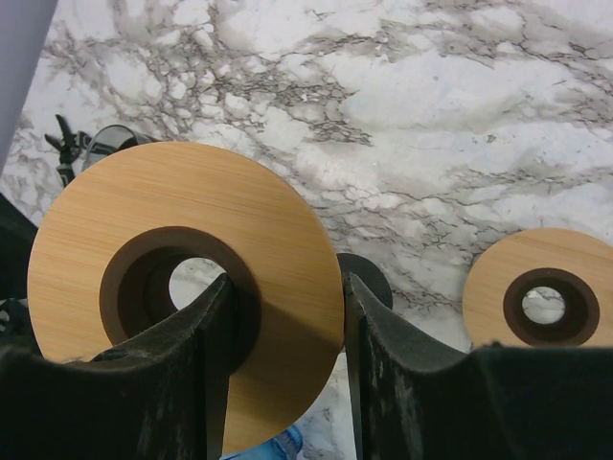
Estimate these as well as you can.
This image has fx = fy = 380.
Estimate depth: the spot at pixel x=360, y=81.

36.8 centimetres.

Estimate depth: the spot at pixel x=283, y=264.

13.1 centimetres.

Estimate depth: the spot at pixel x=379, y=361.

8.2 centimetres.

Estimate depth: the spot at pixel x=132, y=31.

49.5 centimetres.

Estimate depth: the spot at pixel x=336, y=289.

13.1 centimetres.

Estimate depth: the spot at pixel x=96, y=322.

13.9 centimetres.

